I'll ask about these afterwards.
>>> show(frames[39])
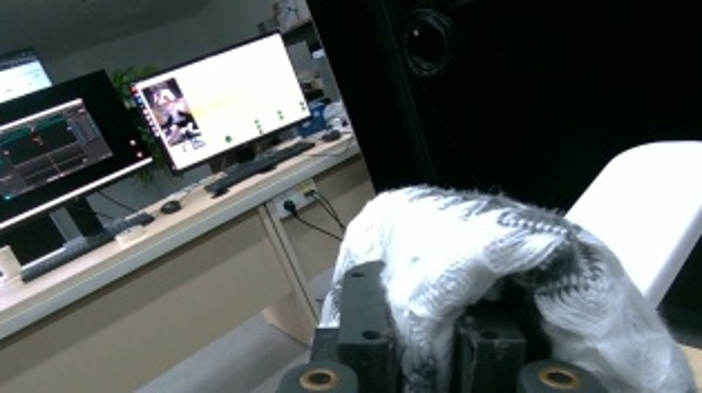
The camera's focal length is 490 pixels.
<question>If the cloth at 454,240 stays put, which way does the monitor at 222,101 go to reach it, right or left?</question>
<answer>right</answer>
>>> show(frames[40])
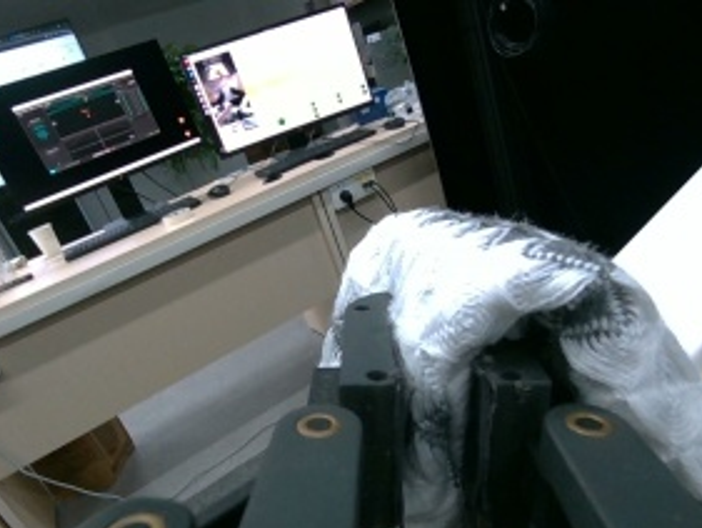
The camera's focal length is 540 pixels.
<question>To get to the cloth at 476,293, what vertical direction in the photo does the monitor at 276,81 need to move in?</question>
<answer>down</answer>
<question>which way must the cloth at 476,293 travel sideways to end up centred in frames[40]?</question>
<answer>left</answer>
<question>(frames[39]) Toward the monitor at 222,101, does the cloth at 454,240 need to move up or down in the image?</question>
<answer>up</answer>
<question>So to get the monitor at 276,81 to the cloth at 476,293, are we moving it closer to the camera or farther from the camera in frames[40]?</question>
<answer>closer</answer>
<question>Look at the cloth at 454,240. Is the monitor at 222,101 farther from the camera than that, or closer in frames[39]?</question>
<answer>farther</answer>
